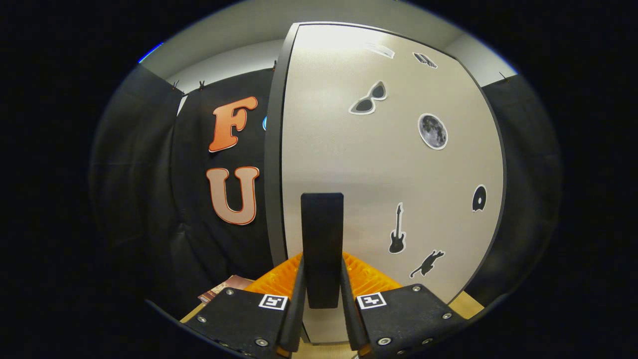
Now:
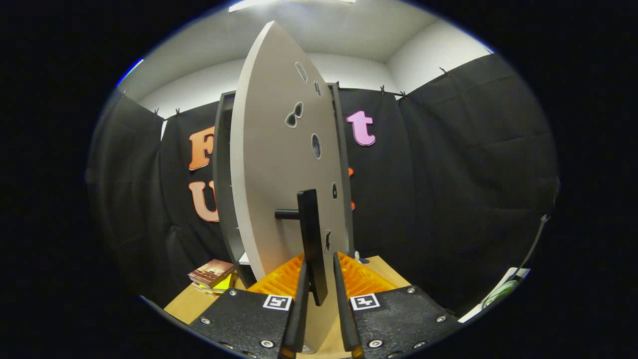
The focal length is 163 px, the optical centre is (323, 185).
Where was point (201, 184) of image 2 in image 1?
[224, 172]
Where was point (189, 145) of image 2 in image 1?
[212, 121]
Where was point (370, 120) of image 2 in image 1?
hidden
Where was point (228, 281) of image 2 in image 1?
hidden
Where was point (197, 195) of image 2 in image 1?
[216, 186]
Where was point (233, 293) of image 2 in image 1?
on the gripper
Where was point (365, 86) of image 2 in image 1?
hidden
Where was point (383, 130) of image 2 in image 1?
hidden
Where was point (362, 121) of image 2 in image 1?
hidden
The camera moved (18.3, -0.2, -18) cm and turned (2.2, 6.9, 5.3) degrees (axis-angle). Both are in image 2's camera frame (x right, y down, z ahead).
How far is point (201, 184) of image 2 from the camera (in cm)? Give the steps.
In image 1: (224, 172)
Lens distortion: too large to triangulate
Depth ≈ 81.2 cm
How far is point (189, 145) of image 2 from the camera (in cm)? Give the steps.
In image 1: (212, 121)
Lens distortion: too large to triangulate
Depth ≈ 78.5 cm
